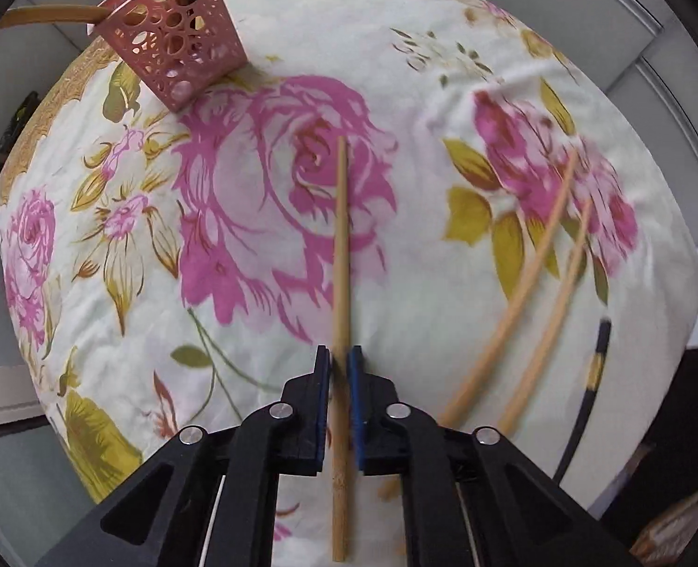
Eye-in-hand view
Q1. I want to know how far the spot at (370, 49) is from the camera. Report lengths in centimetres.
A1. 14.9 centimeters.

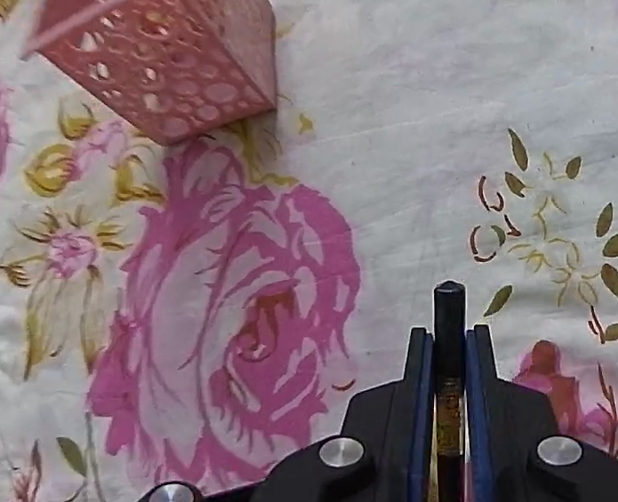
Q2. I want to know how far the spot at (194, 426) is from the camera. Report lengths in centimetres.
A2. 21.8 centimeters.

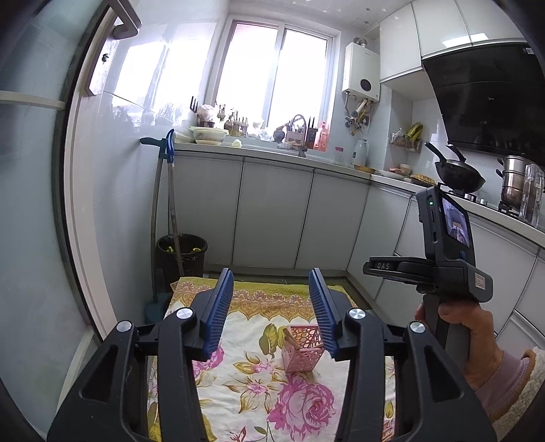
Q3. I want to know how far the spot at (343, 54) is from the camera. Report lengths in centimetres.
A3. 141.5 centimeters.

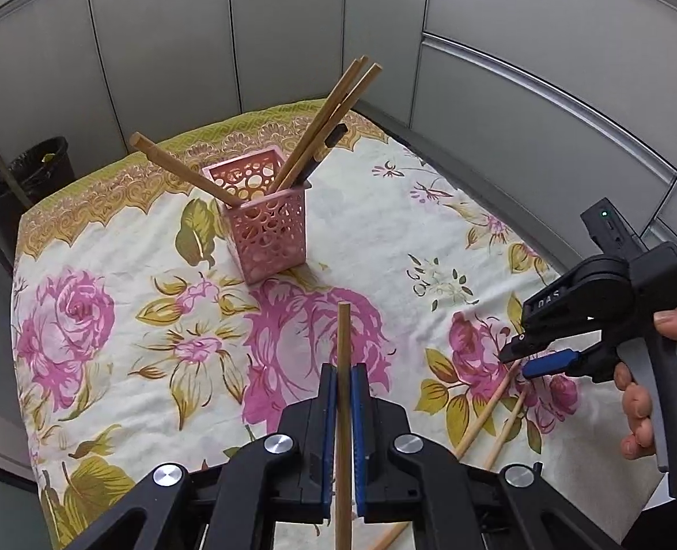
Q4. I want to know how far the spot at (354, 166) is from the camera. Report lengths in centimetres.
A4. 48.0 centimeters.

